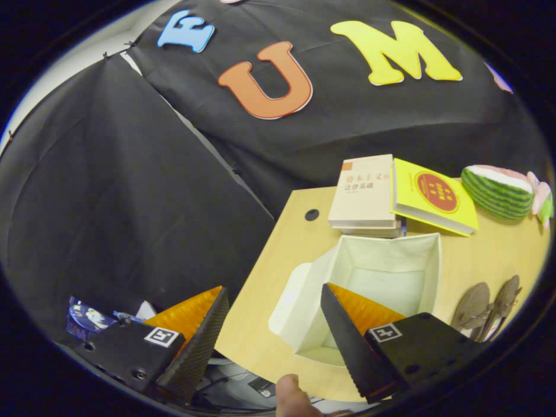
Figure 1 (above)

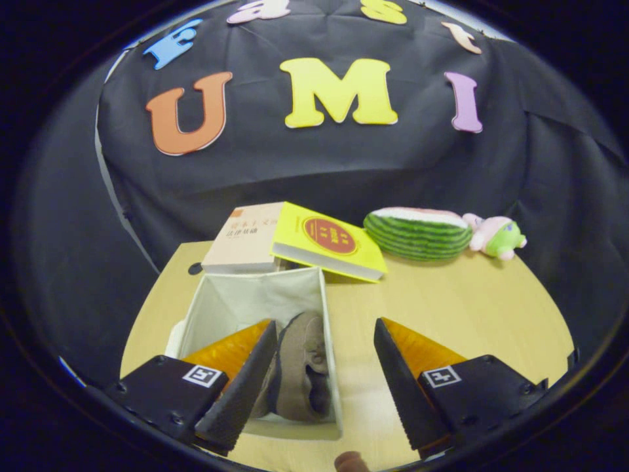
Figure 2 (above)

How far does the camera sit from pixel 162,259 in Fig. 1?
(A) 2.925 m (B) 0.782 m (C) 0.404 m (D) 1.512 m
B

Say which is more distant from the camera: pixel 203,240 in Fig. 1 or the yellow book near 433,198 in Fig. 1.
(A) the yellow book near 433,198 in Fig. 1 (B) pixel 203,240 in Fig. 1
B

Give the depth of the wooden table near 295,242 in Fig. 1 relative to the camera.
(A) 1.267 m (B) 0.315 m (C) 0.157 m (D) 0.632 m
D

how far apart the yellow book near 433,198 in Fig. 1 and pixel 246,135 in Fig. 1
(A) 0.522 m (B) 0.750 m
B

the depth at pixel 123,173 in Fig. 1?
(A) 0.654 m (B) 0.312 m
A

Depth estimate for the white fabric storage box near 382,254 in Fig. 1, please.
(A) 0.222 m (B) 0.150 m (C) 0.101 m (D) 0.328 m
D

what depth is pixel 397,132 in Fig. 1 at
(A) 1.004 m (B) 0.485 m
B

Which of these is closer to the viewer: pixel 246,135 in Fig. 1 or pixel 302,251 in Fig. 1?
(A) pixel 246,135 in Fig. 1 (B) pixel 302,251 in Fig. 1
B

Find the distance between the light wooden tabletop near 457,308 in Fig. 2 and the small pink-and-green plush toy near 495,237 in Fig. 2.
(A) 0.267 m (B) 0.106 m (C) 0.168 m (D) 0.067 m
A

